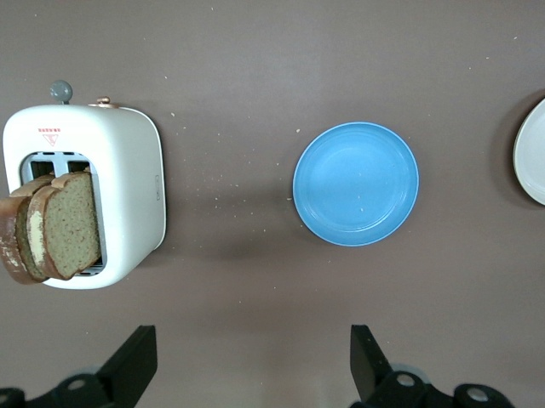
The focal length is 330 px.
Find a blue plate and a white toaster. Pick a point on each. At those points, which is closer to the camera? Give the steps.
Blue plate: pixel (356, 174), depth ≈ 53.2 cm
White toaster: pixel (111, 139), depth ≈ 37.5 cm
Compare the depths: 37.5 < 53.2
Answer: white toaster
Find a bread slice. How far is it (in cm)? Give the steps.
Position in the image: (61, 223)
Edge pixels: (56, 178), (68, 279)
Size in pixels = √((68 - 56)² + (279 - 178)²) = 102 px
True size ≈ 10.8 cm
Depth = focal length · true size / size in pixels = 330 · 10.8 / 102 = 34.9 cm
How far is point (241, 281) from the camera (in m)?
0.582
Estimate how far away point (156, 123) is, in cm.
51.4
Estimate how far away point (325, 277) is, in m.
0.582
